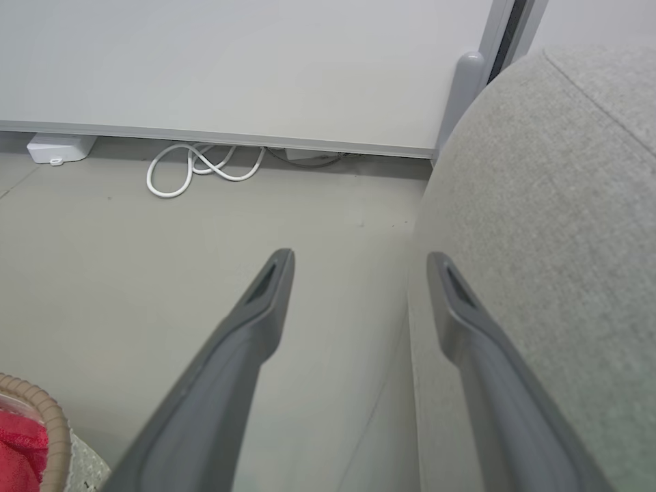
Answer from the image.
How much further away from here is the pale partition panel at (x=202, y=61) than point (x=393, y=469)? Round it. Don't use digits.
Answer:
Seven inches
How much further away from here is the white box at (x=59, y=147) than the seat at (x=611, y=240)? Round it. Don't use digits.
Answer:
Twenty-one inches
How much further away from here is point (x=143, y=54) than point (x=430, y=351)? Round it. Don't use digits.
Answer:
Eleven inches
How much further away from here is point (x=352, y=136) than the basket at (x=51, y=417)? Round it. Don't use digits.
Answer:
Fourteen inches
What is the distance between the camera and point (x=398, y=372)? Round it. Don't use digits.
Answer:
Fifteen inches
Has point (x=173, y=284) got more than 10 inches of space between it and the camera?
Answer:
Yes
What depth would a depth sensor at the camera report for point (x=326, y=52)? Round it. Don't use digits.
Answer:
Eighteen inches
